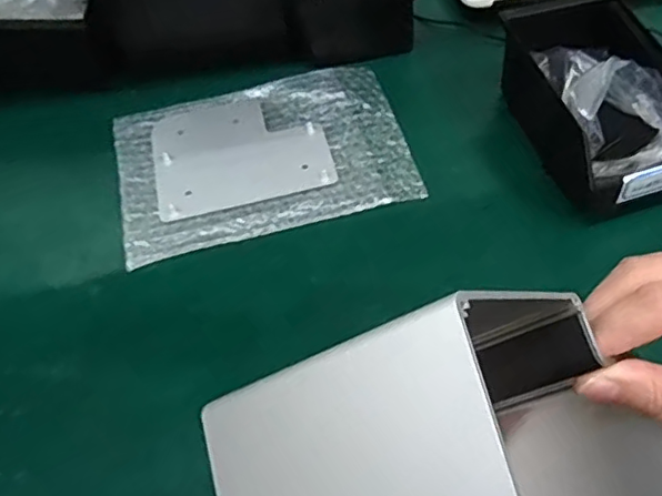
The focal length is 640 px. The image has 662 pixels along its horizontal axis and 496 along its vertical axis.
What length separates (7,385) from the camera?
0.447 metres

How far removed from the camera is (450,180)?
1.599 feet

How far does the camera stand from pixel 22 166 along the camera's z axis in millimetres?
571

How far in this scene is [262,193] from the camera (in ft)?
1.678

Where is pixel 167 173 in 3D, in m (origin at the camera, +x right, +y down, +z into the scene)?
(-0.122, -0.060, 0.532)

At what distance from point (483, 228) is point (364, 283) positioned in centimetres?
9.5

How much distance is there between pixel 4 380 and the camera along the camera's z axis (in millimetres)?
451

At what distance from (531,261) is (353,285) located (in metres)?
0.127

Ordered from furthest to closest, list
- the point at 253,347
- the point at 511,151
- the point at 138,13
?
the point at 138,13
the point at 511,151
the point at 253,347

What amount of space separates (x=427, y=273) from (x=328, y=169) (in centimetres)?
12.3

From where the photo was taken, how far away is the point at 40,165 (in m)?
0.575

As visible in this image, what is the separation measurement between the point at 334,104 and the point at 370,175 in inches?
3.35

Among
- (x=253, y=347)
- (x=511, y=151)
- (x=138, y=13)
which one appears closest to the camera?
(x=253, y=347)

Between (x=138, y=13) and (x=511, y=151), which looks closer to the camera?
(x=511, y=151)

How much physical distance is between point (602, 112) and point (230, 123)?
0.306 m

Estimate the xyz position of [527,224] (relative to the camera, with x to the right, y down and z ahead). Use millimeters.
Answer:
(146, -18, 452)

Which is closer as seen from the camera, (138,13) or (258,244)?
(258,244)

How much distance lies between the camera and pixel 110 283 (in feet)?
1.591

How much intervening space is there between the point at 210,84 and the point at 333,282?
0.255 meters

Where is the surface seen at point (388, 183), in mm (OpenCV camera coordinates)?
(48, -51, 499)

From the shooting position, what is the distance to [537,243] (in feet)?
1.460

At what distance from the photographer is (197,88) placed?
612 mm
